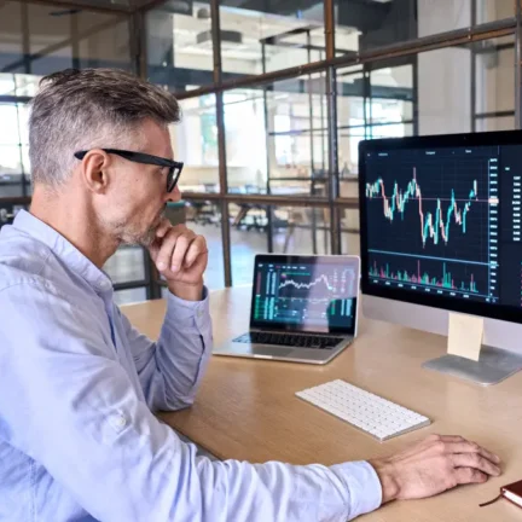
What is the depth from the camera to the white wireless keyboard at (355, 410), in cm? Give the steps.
Edges: (295, 393), (430, 422)
Actual size across the line of sight ≈ 26.7 cm
Size in the image = √((430 - 295)² + (422 - 393)²) = 138 px
Focal length ≈ 670 px
Depth = focal length × actual size / size in the image = 670 × 26.7 / 138 = 129.6 cm
